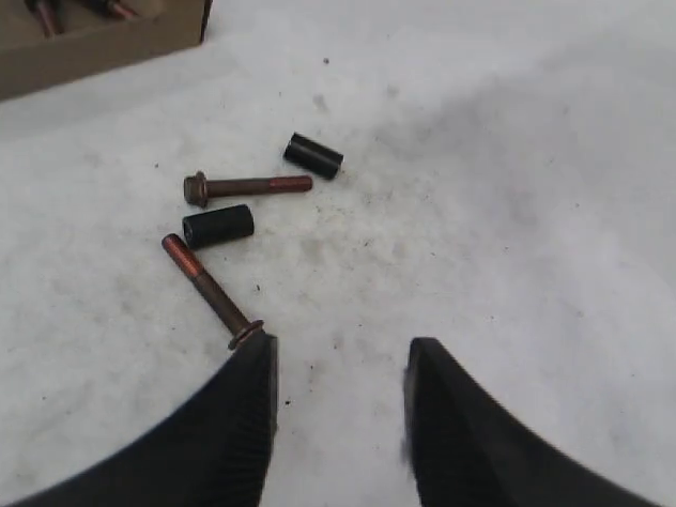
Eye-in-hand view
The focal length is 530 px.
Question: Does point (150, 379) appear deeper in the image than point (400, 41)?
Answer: nope

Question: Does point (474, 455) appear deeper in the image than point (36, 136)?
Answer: nope

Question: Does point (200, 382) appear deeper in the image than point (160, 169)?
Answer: nope

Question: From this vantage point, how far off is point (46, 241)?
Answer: 0.258 m

